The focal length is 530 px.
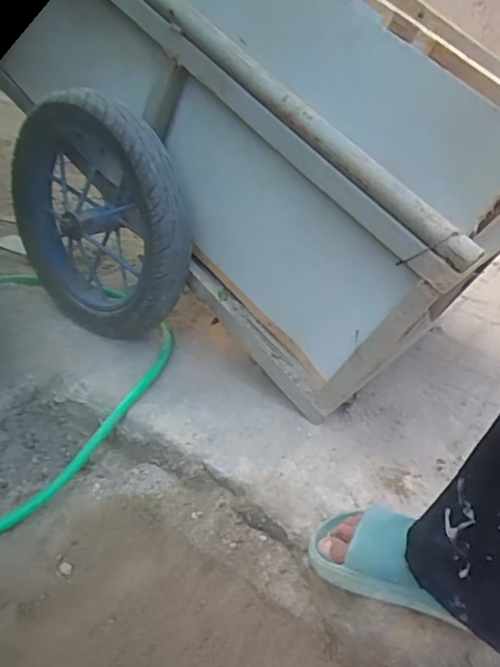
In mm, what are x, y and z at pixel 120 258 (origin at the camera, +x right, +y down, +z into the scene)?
(-254, -146, 1037)

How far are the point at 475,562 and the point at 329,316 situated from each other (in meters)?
0.591

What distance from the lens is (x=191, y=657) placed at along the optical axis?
717mm

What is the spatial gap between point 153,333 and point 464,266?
2.164 ft

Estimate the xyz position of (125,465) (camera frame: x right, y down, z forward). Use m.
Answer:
(-0.218, 0.231, 0.929)

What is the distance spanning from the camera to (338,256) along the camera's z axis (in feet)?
3.309

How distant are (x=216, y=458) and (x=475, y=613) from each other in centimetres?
43.6

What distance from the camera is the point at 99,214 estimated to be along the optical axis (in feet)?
3.328

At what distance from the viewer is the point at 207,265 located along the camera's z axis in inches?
40.66

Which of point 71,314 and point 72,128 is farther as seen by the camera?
point 71,314

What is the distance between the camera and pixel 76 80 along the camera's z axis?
106.9 centimetres

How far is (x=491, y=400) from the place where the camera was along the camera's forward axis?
1.113m

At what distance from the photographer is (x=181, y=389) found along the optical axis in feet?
3.289

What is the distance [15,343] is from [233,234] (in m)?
0.466

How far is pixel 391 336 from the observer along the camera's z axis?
851 millimetres

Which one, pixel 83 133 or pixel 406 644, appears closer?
pixel 406 644

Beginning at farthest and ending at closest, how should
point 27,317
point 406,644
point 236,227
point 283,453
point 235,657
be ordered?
point 27,317 > point 236,227 > point 283,453 > point 235,657 > point 406,644

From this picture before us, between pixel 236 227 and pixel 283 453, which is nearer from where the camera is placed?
pixel 283 453

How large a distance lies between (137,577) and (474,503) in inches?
20.39

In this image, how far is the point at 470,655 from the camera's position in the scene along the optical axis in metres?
0.644

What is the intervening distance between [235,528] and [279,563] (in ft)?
0.287

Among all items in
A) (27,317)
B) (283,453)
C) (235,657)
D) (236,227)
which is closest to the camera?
(235,657)

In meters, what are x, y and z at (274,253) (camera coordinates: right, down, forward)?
(0.049, -0.156, 1.034)
